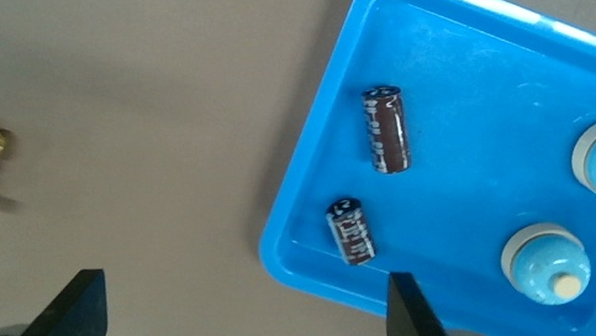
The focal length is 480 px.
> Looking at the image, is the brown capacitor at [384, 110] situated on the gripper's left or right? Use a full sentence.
The lateral correction needed for the brown capacitor at [384, 110] is to the right.
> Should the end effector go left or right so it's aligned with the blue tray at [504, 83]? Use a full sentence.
In this image, the blue tray at [504, 83] sits on the gripper's right.
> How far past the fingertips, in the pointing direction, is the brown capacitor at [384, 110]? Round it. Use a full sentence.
The approach-axis offset between the TCP and the brown capacitor at [384, 110] is 19cm.
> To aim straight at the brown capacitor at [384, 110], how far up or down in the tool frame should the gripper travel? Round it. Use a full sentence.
From the hand camera's perspective, the brown capacitor at [384, 110] is offset from the gripper centerline by 5cm up.
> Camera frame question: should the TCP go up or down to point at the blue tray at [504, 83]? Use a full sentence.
Going by the hand-eye camera, the hand must shift toward the blue tray at [504, 83] up.
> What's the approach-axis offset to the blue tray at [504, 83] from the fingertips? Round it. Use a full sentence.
Along the tool axis, the blue tray at [504, 83] sits beyond the tool tip by 21cm.
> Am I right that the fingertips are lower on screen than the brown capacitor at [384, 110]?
Yes.
